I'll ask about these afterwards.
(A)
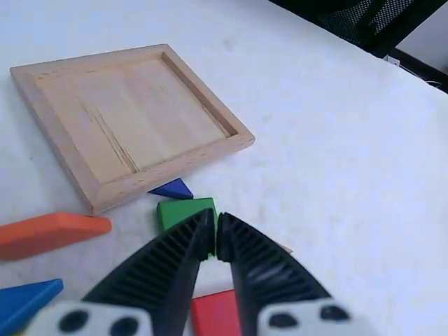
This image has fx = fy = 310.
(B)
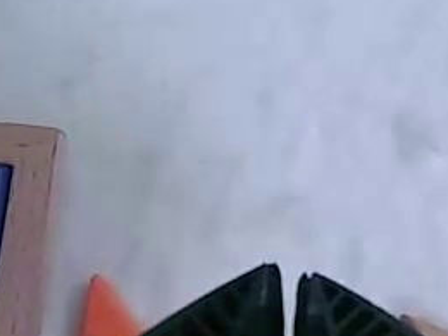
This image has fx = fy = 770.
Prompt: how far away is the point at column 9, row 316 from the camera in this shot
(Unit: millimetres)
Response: 178

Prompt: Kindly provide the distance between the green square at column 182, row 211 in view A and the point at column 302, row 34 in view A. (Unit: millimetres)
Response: 241

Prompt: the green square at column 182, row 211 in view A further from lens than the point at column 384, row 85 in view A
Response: No.

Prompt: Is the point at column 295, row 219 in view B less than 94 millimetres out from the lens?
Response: No.

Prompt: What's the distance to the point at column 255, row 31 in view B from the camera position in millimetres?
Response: 194

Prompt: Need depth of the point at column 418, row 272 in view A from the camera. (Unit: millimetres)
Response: 216

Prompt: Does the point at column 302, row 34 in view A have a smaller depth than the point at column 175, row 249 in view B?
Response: No.

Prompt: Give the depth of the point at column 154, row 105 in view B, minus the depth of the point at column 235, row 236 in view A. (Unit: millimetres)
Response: 81

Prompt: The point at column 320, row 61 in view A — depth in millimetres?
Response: 310

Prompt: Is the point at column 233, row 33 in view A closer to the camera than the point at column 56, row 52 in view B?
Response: No.

